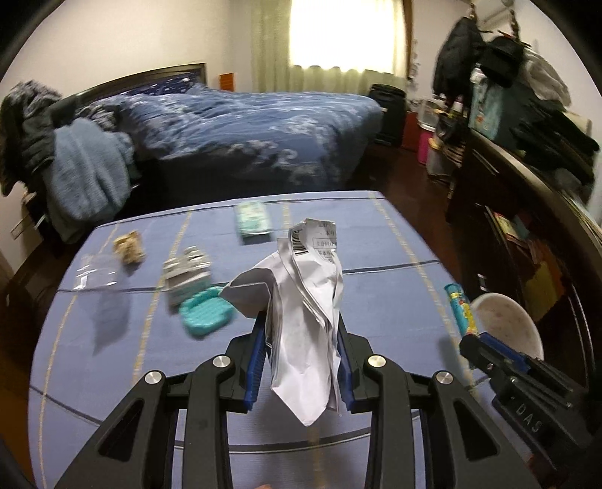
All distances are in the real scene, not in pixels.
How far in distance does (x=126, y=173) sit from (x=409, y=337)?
0.809 metres

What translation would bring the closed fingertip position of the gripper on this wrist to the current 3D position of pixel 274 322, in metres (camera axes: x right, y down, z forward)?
(-0.010, -0.005, -0.028)

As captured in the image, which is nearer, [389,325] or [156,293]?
[389,325]

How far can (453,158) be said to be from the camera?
51.63 inches

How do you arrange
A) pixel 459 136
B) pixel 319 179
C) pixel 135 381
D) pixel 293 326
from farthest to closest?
pixel 459 136
pixel 319 179
pixel 135 381
pixel 293 326

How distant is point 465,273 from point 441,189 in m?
1.106

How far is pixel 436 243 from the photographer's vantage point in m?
1.091

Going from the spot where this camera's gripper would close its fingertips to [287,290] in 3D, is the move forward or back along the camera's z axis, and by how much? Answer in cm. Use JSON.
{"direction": "back", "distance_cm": 2.6}

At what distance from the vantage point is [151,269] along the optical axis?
0.254 meters

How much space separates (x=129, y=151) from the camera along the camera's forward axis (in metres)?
0.547

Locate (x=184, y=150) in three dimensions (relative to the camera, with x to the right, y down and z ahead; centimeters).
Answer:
(-31.3, -30.2, 54.0)

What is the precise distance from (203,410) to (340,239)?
270 mm

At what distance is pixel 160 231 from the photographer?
31.3cm

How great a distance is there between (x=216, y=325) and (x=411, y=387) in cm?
18.0

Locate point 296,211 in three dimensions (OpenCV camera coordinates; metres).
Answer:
(-0.001, -0.072, 0.347)

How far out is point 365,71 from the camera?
203.3 centimetres

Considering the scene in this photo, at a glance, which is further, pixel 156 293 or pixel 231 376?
pixel 156 293

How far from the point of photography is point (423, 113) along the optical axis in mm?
1676

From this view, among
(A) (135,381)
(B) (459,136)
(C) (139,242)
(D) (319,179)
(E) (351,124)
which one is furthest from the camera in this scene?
(B) (459,136)

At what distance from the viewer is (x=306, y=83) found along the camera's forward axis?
2.397 meters

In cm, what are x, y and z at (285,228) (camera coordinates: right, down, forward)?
(-1.6, -4.1, 31.4)

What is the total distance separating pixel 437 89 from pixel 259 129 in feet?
4.784

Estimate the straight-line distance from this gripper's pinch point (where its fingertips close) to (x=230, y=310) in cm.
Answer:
10.2

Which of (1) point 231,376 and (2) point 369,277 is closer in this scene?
(1) point 231,376

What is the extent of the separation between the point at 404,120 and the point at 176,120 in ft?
8.098

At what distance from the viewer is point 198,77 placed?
1834 millimetres

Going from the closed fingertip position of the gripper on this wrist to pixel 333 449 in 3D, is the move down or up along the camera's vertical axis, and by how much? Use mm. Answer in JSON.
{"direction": "down", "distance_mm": 106}
